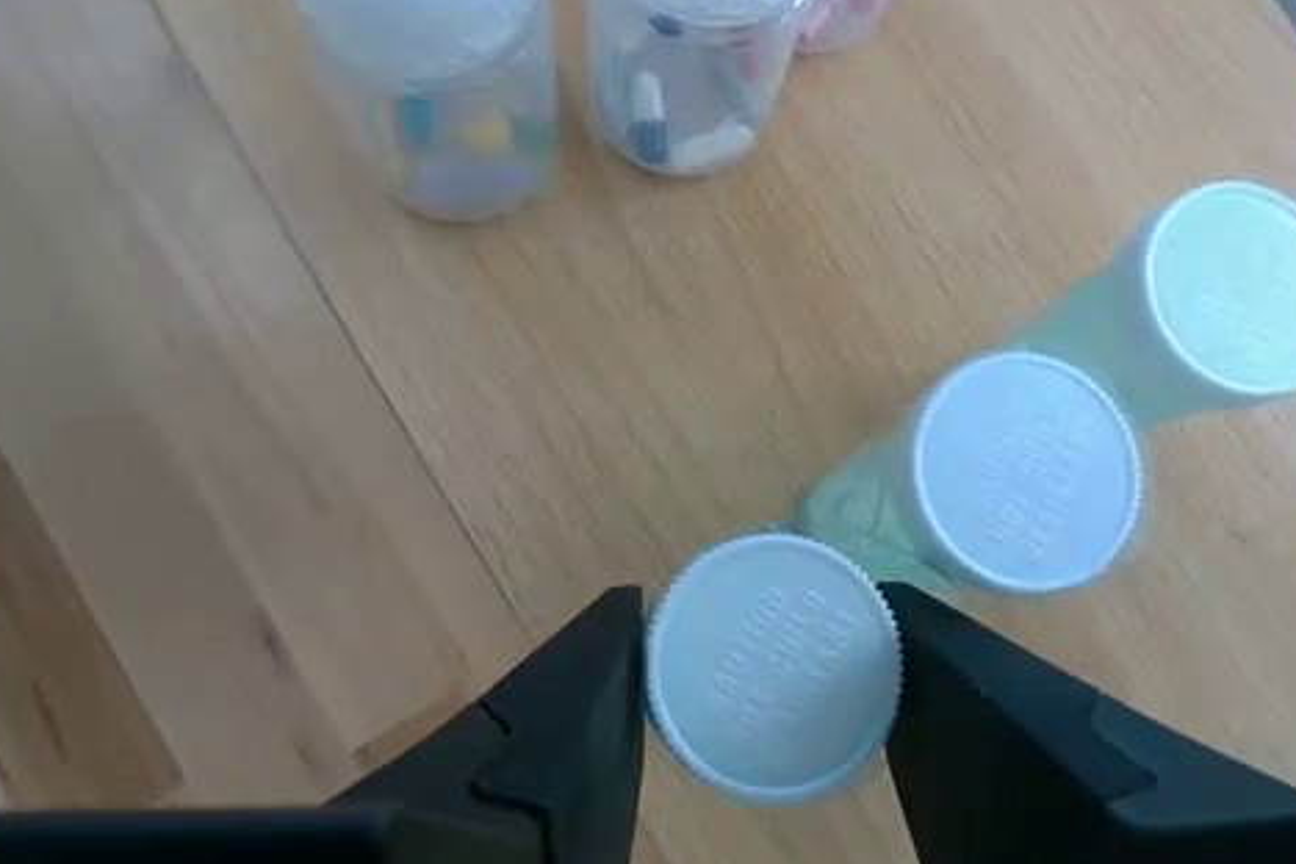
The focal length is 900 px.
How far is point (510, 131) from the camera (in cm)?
13.5
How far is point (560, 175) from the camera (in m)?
0.161
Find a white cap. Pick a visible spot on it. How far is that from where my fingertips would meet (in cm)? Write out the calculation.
Where the fingertips would meet: pixel (775, 618), depth ~ 10.9 cm
White cap: pixel (771, 643), depth ~ 8.9 cm
Ahead = object depth - fingertip depth = 8.9 - 10.9 = -2.0 cm
Right of the fingertips ~ -0.2 cm
Down from the fingertips ~ -0.1 cm
Total distance = sqrt(ahead**2 + right**2 + down**2) = sqrt((-2.0)**2 + (-0.2)**2 + (-0.1)**2) = 2.0 cm
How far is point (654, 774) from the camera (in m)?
0.145
